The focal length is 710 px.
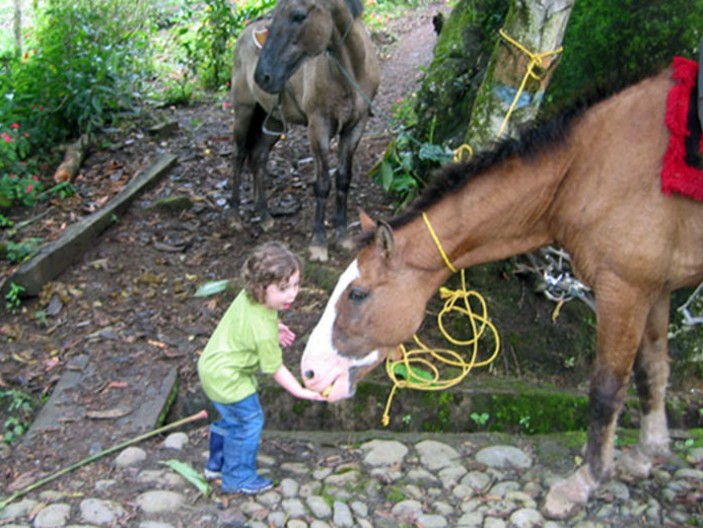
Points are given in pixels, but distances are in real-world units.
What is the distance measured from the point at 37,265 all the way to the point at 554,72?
4.09m

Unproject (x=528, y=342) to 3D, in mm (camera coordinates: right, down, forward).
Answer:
(1145, 510, 4615)

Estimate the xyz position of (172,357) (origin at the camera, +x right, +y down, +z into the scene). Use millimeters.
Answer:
(-1205, 634, 4845)

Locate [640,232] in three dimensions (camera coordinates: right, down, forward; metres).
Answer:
(1.27, -0.14, 3.12)

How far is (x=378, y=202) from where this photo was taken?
21.8ft

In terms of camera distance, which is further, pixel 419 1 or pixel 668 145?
pixel 419 1

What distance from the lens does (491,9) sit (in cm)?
582

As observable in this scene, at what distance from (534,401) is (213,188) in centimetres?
441

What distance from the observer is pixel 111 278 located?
5.82 meters

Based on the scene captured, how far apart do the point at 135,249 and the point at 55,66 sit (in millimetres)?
3011

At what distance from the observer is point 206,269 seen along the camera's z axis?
5.98 m

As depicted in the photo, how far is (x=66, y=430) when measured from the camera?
4.17 metres

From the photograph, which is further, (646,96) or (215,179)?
(215,179)

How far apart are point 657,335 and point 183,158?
18.8 ft

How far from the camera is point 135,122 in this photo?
8.65 metres

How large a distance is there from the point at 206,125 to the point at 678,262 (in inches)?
267

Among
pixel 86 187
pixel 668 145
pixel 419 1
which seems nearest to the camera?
pixel 668 145

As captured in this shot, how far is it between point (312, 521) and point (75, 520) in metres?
1.11

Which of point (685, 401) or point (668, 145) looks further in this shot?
point (685, 401)

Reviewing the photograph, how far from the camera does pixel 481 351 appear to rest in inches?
183

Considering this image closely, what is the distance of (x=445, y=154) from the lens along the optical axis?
462cm

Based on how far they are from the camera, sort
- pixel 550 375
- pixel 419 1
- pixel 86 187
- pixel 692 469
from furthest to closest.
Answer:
pixel 419 1
pixel 86 187
pixel 550 375
pixel 692 469

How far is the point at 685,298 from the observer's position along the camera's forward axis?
14.5 ft
